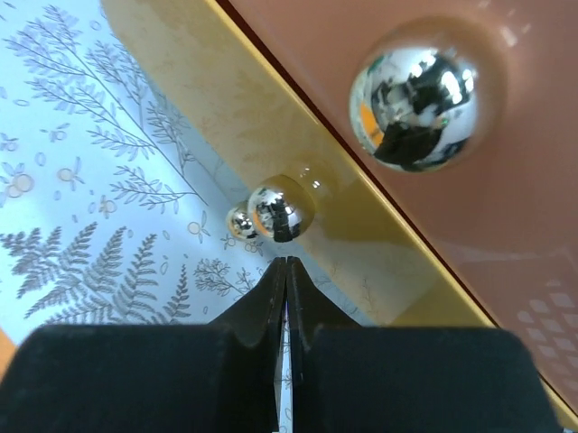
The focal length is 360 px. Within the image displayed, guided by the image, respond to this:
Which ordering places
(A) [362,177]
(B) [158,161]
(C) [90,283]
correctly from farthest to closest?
(B) [158,161], (C) [90,283], (A) [362,177]

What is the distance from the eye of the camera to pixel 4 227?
21.5cm

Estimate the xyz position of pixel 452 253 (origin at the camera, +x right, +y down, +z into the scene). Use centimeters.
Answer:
(5.2, 1.0, 11.2)

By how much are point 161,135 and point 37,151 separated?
7.7 centimetres

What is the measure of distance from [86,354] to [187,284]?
0.217 meters

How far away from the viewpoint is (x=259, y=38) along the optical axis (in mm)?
105

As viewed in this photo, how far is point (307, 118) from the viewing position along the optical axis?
0.111 metres

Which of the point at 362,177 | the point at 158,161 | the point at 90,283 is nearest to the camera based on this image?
the point at 362,177

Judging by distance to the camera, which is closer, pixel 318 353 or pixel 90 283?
pixel 318 353

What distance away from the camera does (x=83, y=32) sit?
0.790ft

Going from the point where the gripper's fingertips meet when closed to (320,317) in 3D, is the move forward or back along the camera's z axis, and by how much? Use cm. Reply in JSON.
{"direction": "back", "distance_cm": 6.7}

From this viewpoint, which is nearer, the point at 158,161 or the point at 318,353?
the point at 318,353

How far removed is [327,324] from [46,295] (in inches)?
8.35

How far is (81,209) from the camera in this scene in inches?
8.98

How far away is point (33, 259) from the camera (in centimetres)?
21.7

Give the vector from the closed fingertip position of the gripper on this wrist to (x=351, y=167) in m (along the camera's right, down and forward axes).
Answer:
(0.021, -0.036, -0.038)

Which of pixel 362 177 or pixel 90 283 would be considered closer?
pixel 362 177

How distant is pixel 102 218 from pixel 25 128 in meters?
0.074

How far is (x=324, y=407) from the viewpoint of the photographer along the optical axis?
0.030 m

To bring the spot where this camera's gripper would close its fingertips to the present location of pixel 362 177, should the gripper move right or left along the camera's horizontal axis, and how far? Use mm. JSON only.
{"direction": "right", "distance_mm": 24}

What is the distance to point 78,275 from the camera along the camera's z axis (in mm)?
223

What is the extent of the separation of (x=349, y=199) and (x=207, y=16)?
74 mm

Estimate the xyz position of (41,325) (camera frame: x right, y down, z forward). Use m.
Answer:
(-0.151, 0.064, 0.215)

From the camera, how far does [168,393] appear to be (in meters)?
0.029

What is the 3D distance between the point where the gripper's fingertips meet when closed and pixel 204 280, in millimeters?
113

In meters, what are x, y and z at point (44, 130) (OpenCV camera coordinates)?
(-0.158, -0.058, 0.227)

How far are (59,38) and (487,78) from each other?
27.1cm
